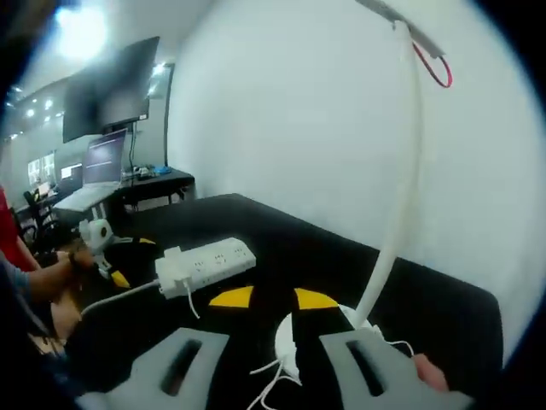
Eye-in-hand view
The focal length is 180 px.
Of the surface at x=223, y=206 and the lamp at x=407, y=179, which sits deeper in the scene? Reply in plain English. I'd go with the surface at x=223, y=206.
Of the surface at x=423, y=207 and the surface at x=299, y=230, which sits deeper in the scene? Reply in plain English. I'd go with the surface at x=299, y=230.
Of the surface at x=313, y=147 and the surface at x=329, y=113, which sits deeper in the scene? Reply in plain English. I'd go with the surface at x=313, y=147.
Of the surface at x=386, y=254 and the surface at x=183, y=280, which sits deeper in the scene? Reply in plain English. I'd go with the surface at x=183, y=280.
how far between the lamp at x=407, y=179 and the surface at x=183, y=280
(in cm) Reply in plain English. ~29.1 cm
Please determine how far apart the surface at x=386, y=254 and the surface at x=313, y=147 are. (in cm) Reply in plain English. The distance is about 45.3 cm.
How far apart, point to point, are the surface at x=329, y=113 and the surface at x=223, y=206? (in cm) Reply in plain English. My estimate is 52.6 cm.
